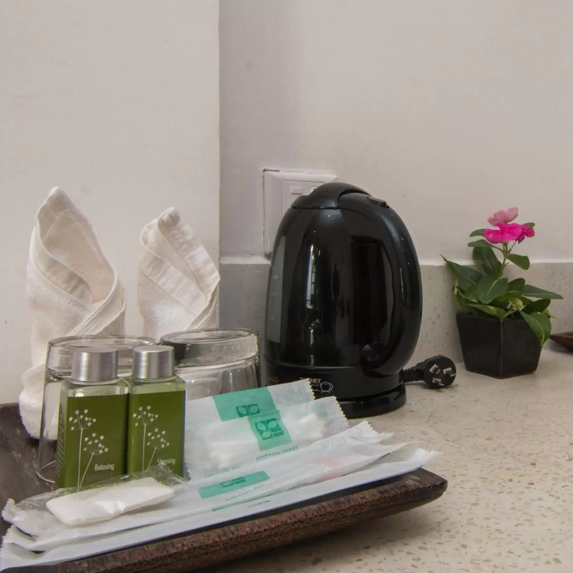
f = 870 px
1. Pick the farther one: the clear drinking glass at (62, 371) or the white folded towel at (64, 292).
The white folded towel
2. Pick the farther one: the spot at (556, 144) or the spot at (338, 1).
The spot at (556, 144)
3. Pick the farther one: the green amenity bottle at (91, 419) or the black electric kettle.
The black electric kettle
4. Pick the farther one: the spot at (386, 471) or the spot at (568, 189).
The spot at (568, 189)
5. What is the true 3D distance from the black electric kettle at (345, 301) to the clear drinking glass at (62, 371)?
About 25.5 cm
